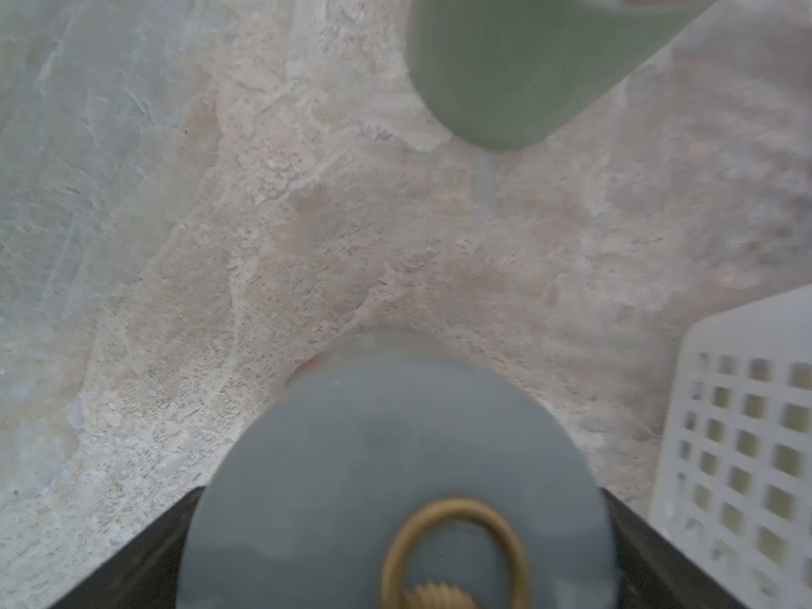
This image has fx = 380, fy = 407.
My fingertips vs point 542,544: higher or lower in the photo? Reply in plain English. The fingertips are higher in the photo.
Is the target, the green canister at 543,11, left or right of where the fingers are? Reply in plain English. The lateral correction needed for the green canister at 543,11 is to the right.
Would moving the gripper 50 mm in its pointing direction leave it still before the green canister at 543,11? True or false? false
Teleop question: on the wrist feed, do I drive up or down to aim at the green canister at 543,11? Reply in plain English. Per the wrist feed, pointing the jaws at the green canister at 543,11 needs a move up.
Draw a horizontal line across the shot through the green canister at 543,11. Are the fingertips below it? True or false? True.
